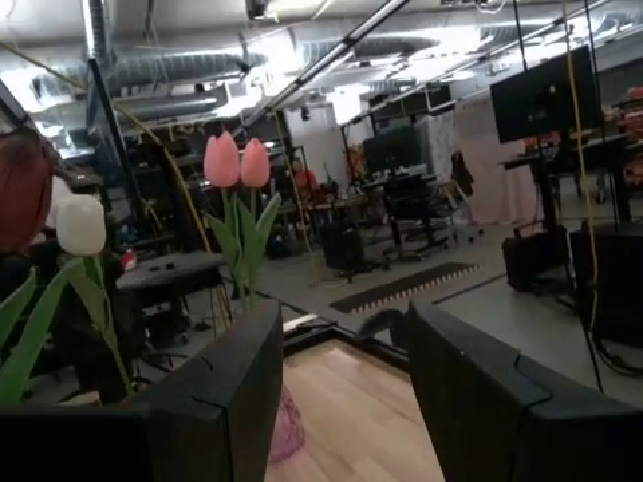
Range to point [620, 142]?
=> The distance between the camera and point [620, 142] comes out to 258 centimetres.
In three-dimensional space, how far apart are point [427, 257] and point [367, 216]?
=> The Euclidean distance from point [427, 257] to point [367, 216] measures 91 centimetres.
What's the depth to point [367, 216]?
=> Point [367, 216] appears at a camera distance of 511 centimetres.
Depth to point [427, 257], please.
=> From the viewpoint of this photo, point [427, 257] is 459 centimetres away.
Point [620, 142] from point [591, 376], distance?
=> Taking depth into account, point [620, 142] and point [591, 376] are 148 centimetres apart.
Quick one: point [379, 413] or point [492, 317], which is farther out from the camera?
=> In terms of distance to the camera, between point [492, 317] and point [379, 413] the larger belongs to point [492, 317].
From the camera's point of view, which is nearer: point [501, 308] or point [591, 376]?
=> Of point [591, 376] and point [501, 308], the one nearer the lens is point [591, 376].
